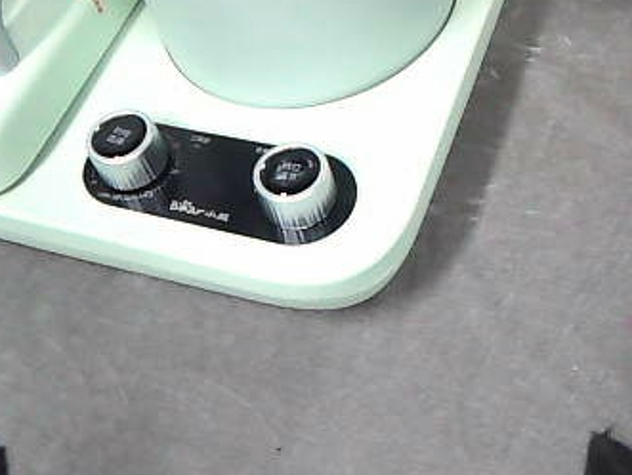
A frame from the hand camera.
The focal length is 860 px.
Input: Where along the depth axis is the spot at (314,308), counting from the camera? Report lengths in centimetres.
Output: approx. 37.6 cm
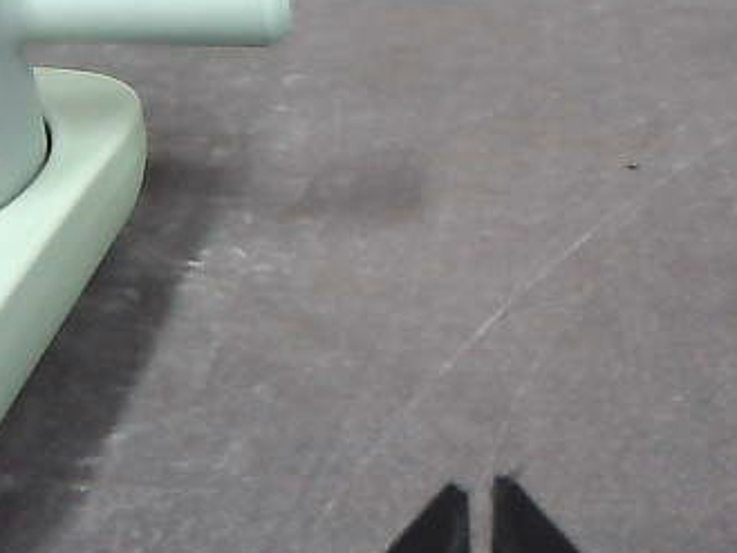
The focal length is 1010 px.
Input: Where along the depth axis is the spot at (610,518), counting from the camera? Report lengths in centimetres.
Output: approx. 27.5 cm
